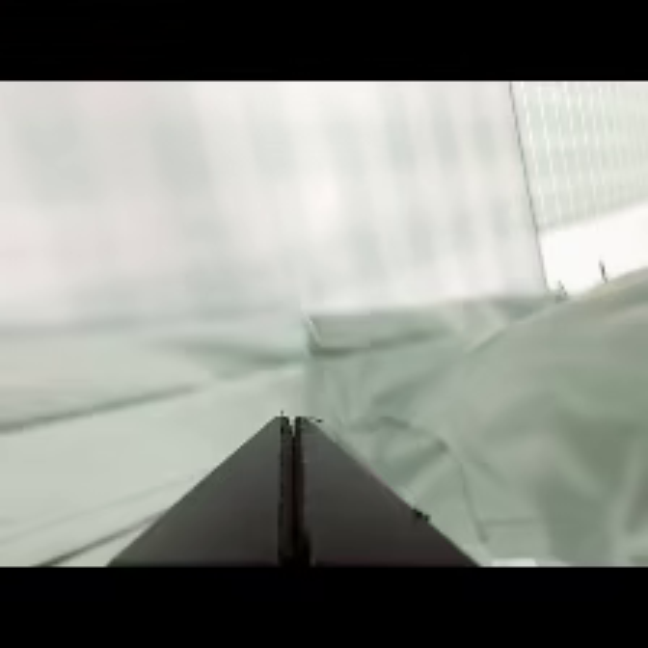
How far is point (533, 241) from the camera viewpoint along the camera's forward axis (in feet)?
2.470

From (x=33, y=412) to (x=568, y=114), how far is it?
0.753 m

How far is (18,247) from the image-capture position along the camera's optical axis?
1.051 feet

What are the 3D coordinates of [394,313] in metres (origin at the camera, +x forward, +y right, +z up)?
(0.546, 0.073, 0.017)

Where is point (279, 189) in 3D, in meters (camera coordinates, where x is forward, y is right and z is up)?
(0.453, -0.015, 0.095)

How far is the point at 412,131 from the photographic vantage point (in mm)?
578

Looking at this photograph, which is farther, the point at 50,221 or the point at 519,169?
the point at 519,169

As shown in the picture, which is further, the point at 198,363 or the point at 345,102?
the point at 345,102

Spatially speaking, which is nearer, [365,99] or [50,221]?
[50,221]

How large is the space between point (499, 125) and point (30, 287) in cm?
53.8

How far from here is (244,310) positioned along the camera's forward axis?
0.426 meters

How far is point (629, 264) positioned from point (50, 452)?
88.3 cm

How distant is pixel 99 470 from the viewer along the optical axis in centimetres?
34.9

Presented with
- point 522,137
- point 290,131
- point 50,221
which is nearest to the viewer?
point 50,221

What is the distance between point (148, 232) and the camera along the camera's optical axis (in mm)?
375

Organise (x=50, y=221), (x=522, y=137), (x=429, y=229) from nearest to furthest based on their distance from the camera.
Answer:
(x=50, y=221) < (x=429, y=229) < (x=522, y=137)

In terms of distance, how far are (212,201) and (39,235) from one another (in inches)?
4.46

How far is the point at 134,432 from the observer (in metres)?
0.365

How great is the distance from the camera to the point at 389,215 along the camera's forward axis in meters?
0.547

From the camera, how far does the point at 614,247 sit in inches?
36.89

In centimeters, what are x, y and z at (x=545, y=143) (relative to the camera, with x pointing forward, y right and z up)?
(79.0, 27.7, 21.9)

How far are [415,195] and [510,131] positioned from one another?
21.5cm

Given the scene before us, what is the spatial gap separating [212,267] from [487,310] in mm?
340
